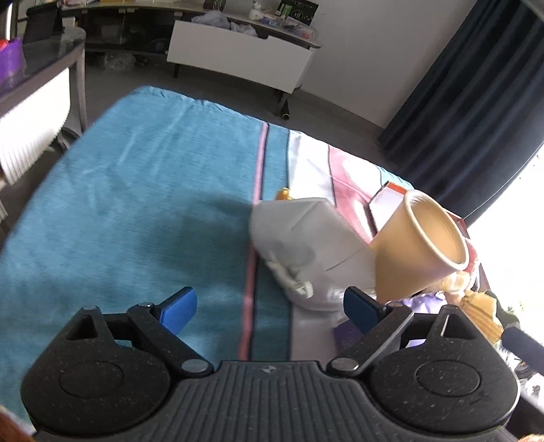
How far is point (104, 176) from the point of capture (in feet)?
0.71

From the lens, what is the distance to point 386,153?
1394mm

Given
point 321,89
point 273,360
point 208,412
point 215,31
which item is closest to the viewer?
point 208,412

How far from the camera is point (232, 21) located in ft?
2.55

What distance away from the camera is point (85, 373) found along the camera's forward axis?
0.04 meters

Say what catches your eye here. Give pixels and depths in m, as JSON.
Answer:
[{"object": "grey pouch", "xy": [306, 245], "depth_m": 0.198}, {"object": "teal towel", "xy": [136, 211], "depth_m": 0.212}, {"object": "tan cup", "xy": [422, 248], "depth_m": 0.170}]

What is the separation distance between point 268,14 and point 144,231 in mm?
1194

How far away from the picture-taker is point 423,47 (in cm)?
101.4

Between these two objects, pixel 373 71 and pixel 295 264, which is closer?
pixel 295 264

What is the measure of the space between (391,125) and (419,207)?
1449 millimetres

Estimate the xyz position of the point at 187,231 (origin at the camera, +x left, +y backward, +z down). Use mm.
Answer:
(76, -222, -1)

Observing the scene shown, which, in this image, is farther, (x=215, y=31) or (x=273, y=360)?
(x=215, y=31)

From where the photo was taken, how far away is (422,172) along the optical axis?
1.07m

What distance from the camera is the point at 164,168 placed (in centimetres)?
25.4

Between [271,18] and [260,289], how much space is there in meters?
1.20

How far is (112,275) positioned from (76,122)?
0.88 m

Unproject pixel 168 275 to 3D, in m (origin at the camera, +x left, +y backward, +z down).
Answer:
(0.083, -0.191, 0.035)

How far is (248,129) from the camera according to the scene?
1.143ft
